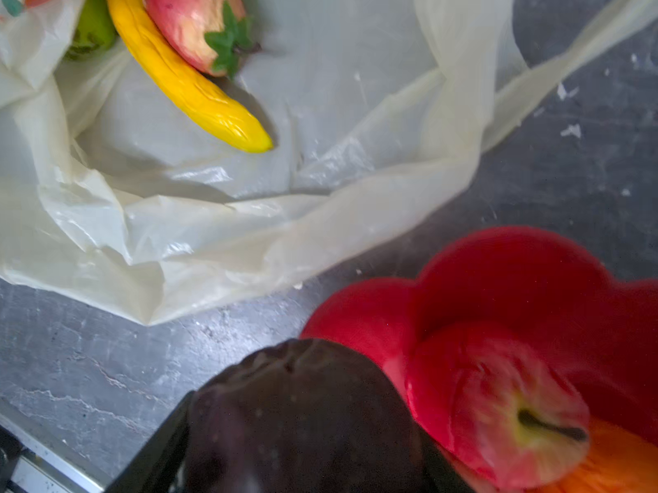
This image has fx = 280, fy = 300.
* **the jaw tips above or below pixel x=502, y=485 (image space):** above
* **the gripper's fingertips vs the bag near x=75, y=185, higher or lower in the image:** lower
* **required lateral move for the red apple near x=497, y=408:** right
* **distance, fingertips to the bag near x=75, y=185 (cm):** 17
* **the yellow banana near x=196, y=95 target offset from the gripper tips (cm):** left: 6 / up: 9 / forward: 14
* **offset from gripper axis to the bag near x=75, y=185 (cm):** left: 13 / up: 4
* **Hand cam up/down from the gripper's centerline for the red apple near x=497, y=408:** down
